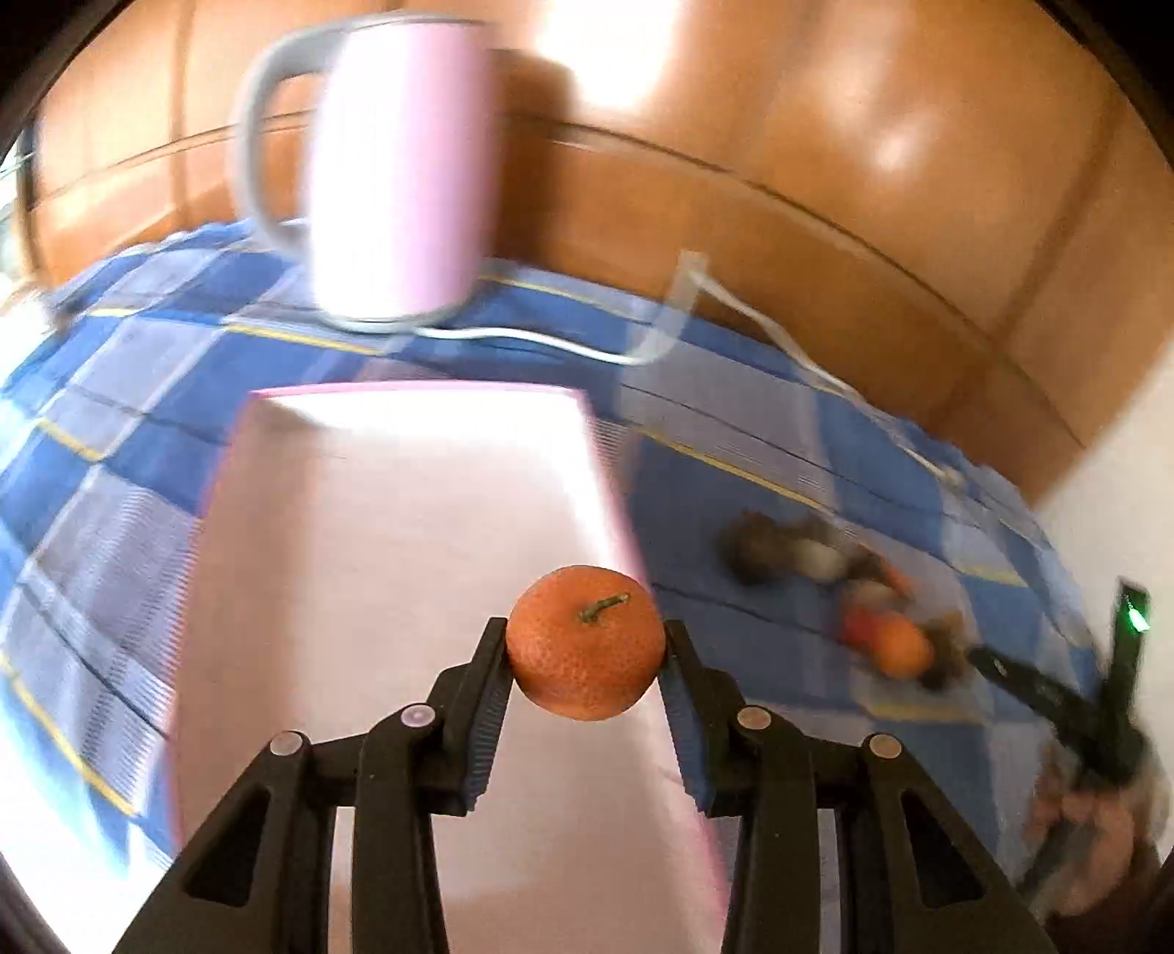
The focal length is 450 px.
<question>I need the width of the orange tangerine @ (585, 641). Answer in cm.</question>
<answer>3.7 centimetres</answer>
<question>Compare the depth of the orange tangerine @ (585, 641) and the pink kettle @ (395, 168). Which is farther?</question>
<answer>The pink kettle</answer>
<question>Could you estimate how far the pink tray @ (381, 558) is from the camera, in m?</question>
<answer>0.187 metres</answer>
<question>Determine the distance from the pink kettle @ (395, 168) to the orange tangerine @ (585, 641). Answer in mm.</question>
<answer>284 millimetres</answer>
